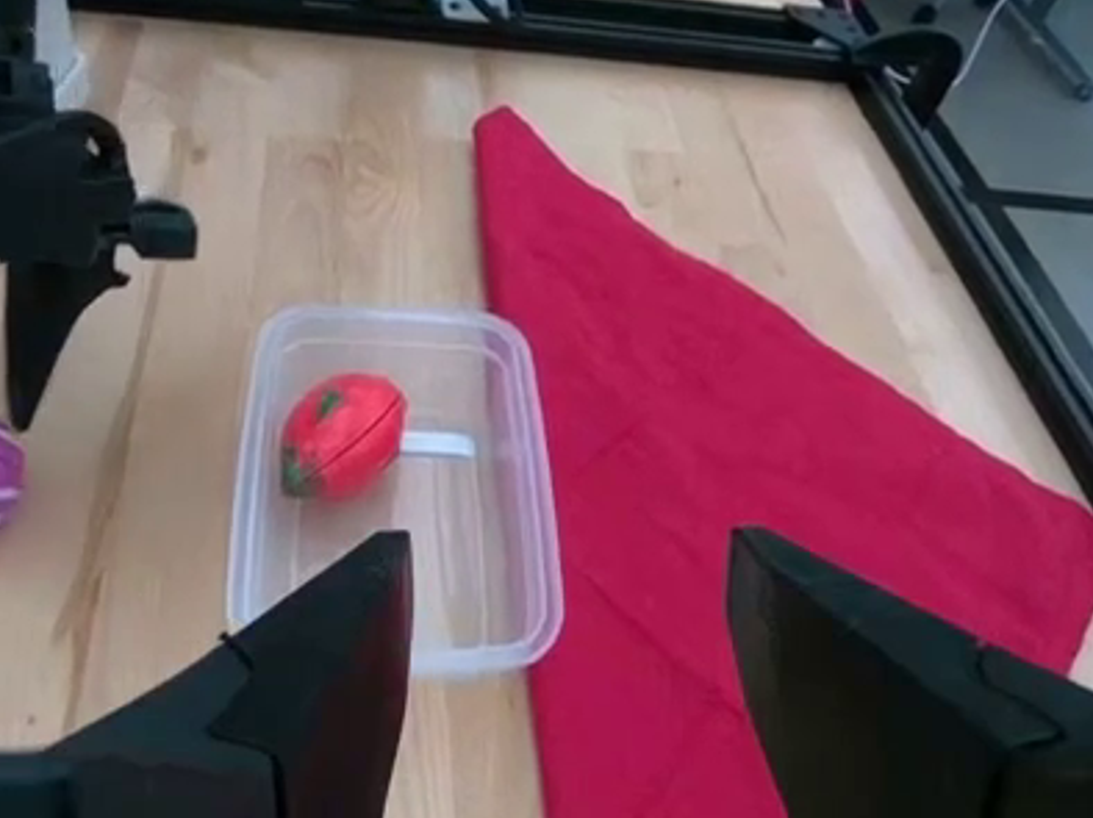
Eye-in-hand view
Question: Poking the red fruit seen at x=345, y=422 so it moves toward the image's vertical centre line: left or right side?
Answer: left

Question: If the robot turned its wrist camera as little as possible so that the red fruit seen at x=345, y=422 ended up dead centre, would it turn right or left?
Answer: left

